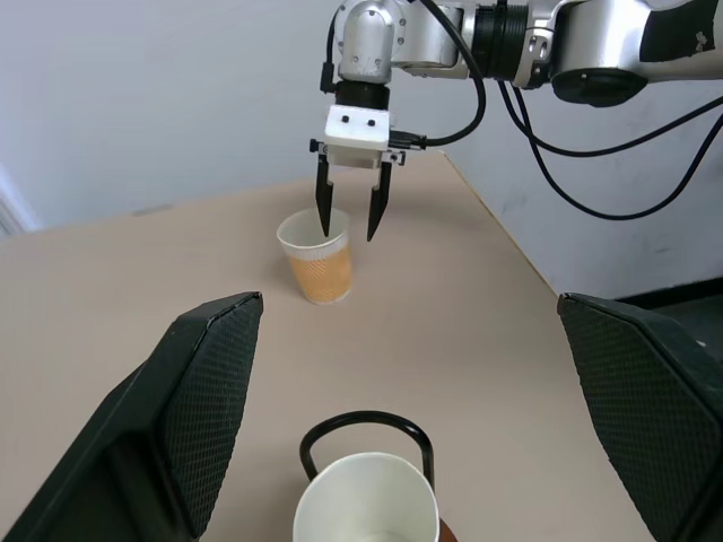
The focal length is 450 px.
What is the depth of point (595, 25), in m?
0.328
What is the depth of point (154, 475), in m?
0.061
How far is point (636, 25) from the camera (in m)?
0.323
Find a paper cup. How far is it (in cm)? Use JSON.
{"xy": [320, 259], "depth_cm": 41.9}
